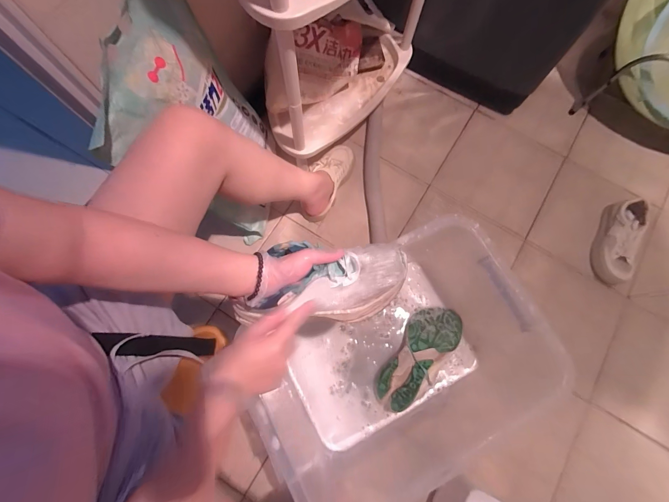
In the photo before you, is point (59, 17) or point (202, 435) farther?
point (59, 17)

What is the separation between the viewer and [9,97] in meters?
1.028

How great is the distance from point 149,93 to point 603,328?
1.116m

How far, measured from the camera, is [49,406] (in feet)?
0.737

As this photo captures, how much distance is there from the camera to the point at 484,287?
0.791 m

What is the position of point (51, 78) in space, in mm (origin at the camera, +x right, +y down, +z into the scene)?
(-467, -285, 519)

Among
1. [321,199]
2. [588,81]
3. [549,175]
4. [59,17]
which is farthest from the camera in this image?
[588,81]

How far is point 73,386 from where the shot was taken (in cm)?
25.2

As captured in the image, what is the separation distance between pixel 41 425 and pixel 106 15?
0.556 m

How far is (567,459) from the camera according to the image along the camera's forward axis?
732 mm

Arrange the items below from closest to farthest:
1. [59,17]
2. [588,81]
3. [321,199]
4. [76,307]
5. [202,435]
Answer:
[202,435] < [76,307] < [59,17] < [321,199] < [588,81]

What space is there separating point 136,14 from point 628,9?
122.2 cm

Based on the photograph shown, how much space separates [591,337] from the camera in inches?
30.94

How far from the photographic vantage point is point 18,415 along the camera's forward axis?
0.669 ft

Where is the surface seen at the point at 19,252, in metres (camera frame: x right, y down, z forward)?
(-0.255, 0.001, 0.254)

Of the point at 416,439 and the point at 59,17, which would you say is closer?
the point at 59,17

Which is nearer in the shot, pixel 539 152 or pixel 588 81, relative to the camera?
pixel 539 152

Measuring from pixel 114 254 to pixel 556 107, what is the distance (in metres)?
1.212

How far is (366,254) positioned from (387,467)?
0.554 m

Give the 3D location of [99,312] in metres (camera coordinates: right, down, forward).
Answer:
(-0.306, 0.079, 0.409)

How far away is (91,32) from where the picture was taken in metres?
0.475

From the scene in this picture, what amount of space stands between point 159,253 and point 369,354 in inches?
20.97

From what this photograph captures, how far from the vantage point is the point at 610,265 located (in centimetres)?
81.4
